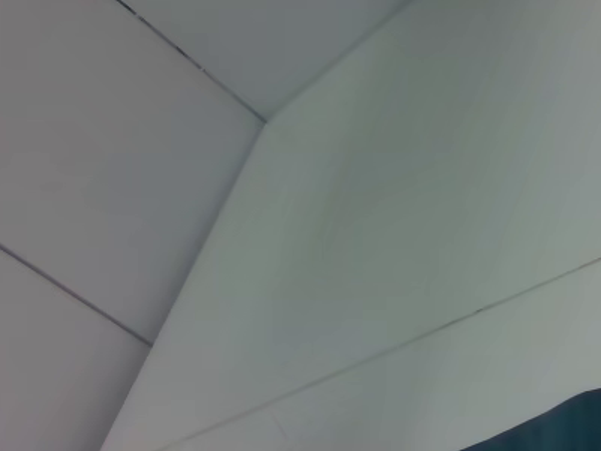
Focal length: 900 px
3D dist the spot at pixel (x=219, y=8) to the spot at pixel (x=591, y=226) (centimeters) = 80.4
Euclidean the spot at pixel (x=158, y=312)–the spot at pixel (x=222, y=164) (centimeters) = 24.4
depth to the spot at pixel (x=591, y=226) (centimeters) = 52.1
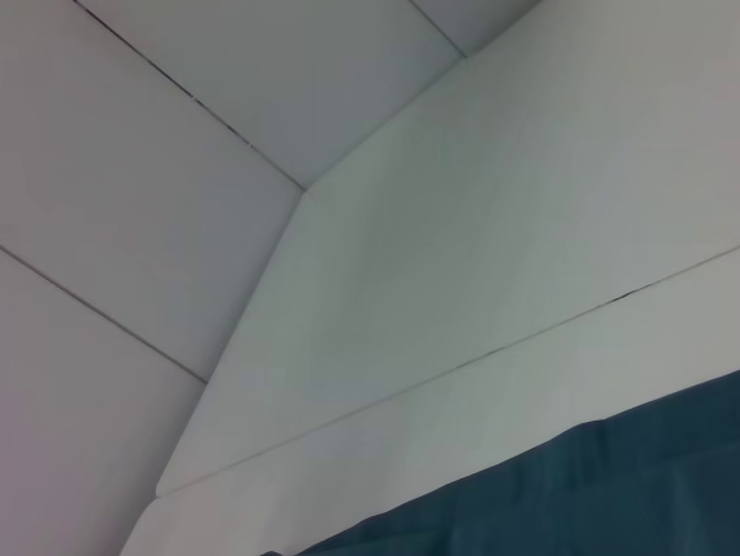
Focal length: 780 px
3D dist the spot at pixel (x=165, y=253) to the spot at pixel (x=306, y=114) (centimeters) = 30.3
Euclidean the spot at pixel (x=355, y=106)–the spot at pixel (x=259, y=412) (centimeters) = 52.5
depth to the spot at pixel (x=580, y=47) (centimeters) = 79.2
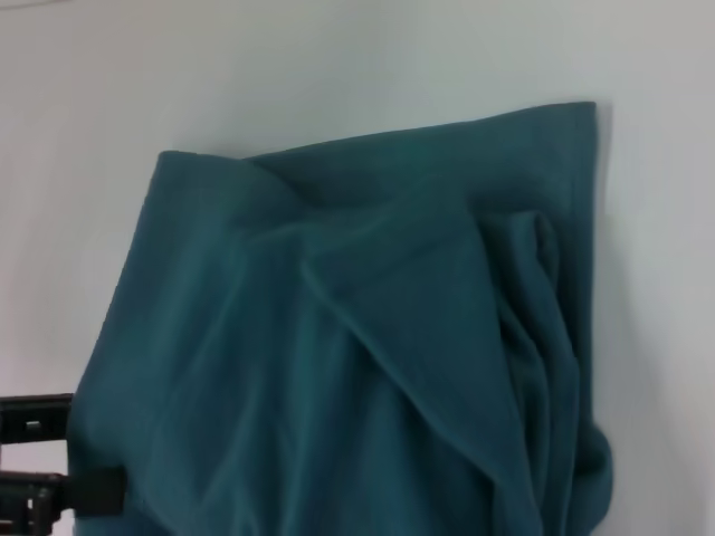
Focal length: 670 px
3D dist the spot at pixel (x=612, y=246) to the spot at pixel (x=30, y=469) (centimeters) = 34.5
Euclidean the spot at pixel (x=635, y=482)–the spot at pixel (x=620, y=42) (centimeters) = 19.2
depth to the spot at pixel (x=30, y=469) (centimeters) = 40.0
